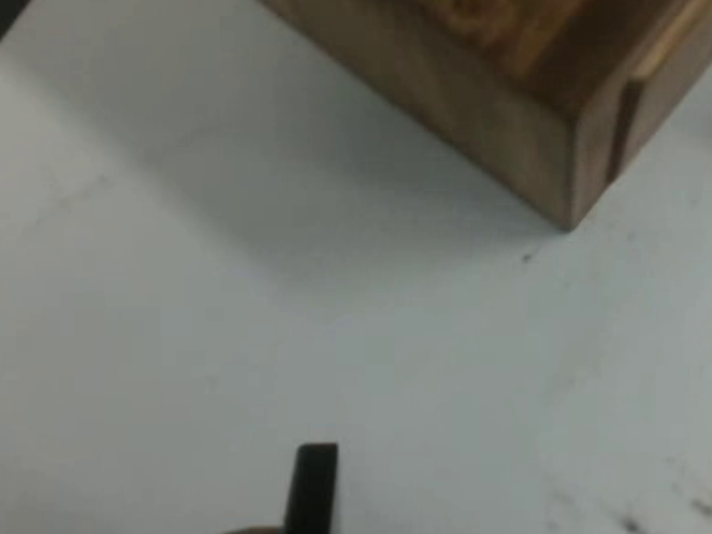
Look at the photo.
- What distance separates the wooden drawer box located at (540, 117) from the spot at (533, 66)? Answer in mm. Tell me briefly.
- My estimate is 14 millimeters.
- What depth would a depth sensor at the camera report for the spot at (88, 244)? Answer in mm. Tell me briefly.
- 382 millimeters from the camera.
